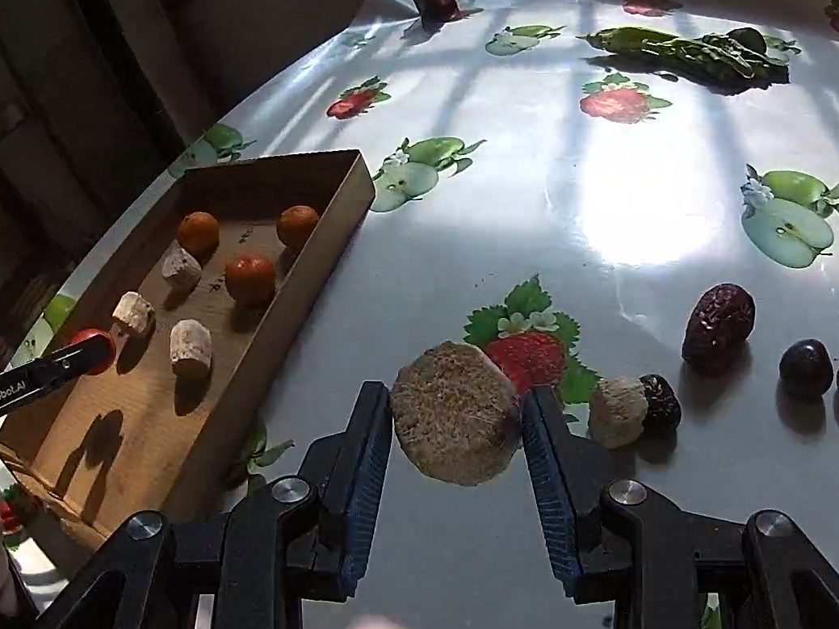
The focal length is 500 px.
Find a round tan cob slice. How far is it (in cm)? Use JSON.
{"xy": [454, 413], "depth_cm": 10.5}
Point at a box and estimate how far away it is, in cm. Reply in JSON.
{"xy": [331, 247], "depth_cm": 30.2}
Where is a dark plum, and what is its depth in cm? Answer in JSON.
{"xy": [805, 366], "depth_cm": 16.7}
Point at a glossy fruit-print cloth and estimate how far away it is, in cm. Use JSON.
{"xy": [622, 211], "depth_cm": 28.0}
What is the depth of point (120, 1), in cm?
133.6
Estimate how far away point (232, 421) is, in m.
0.223
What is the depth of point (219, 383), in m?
0.260
